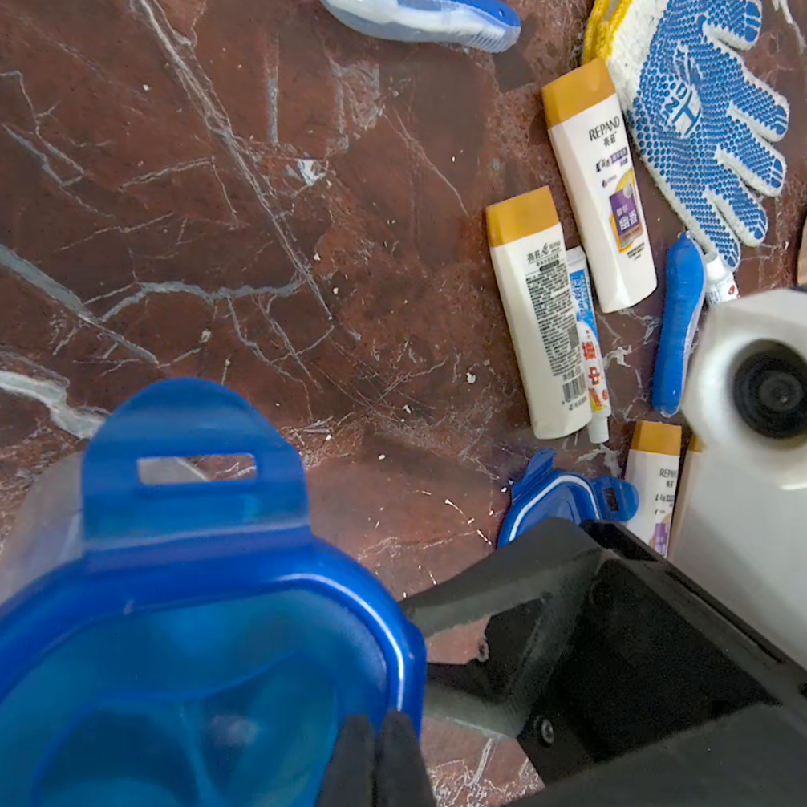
For a 2 cm opening, is the bottle at pixel (525, 231) narrow enough? Return a boolean.
=> false
Need the closer of the bottle at pixel (525, 231) and the blue lid at pixel (551, 492) to the camera.
=> the bottle
Let me know the depth of the glove.
=> 34.7 cm
